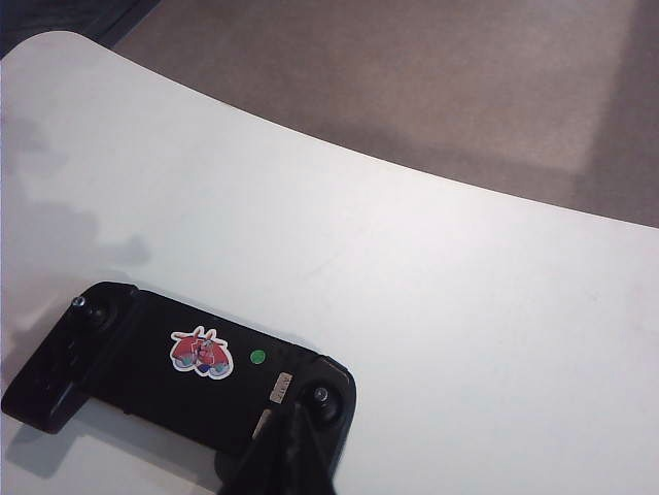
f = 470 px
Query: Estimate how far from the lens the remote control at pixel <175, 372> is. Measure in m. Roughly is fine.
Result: about 0.32 metres
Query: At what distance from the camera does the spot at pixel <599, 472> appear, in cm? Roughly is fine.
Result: about 30 centimetres
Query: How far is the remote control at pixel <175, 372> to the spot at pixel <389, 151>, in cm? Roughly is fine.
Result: about 116 centimetres
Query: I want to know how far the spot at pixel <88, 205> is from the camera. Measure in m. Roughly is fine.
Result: about 0.42 metres
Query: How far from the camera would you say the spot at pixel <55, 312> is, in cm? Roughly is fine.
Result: about 38 centimetres
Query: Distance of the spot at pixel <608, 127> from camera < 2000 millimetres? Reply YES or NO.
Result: YES
